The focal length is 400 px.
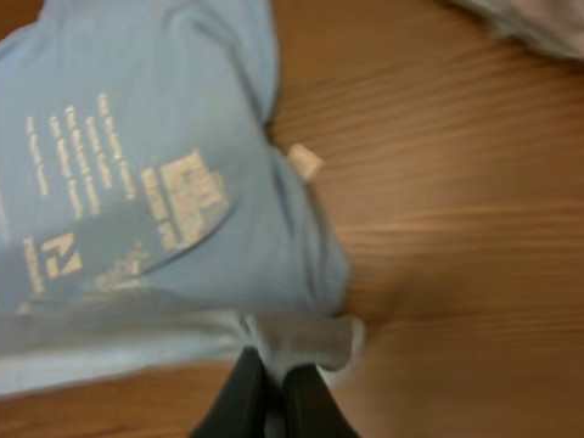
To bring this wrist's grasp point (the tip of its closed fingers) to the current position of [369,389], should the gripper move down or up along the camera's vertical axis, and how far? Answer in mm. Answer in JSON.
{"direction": "down", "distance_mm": 97}

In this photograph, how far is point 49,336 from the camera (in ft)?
1.23

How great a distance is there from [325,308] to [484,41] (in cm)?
23.4

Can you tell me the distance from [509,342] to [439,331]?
0.151 feet

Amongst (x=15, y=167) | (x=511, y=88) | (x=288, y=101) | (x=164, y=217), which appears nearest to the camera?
(x=511, y=88)

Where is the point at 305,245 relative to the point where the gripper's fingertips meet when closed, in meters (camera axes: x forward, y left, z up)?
(0.227, -0.016, 0.013)

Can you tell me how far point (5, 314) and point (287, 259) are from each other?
0.31m

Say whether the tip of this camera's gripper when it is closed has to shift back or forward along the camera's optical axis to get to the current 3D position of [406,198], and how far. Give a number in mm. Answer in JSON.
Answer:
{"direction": "forward", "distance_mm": 211}

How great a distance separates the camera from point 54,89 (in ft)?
1.28

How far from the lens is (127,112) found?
1.209 feet

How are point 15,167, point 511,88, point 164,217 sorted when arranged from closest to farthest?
1. point 511,88
2. point 164,217
3. point 15,167

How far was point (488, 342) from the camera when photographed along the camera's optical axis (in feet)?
0.95

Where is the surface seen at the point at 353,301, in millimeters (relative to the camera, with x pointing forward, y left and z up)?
(312, -48, -64)

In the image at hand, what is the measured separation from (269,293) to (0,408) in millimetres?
315

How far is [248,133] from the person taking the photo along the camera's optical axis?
1.109 feet

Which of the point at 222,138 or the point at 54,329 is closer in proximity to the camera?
the point at 222,138

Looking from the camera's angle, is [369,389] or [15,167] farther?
[15,167]

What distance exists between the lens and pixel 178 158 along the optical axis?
0.35 metres

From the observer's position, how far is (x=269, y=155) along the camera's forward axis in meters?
0.33

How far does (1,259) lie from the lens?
39.8 cm

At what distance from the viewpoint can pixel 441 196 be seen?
0.983 ft

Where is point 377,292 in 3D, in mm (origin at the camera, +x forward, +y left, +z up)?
(308, -66, -57)

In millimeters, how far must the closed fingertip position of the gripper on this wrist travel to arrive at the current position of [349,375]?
238

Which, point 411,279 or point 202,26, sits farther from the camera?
point 202,26

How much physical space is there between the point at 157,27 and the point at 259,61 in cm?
11.2

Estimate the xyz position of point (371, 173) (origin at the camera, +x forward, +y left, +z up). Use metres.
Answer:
(0.312, -0.062, 0.036)

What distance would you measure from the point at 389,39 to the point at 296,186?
13.7 cm
